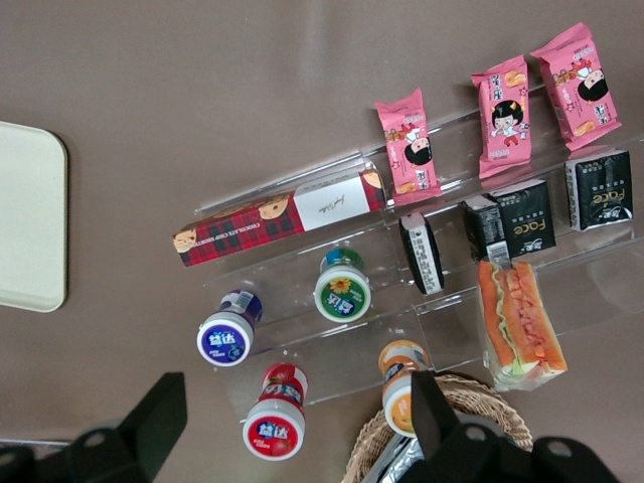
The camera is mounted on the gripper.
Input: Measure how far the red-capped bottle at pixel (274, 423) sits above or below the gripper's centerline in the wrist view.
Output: down by 0.130 metres
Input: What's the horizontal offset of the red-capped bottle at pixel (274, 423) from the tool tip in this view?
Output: left by 0.037 metres
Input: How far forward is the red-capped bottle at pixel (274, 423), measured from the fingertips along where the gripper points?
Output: ~0.171 metres
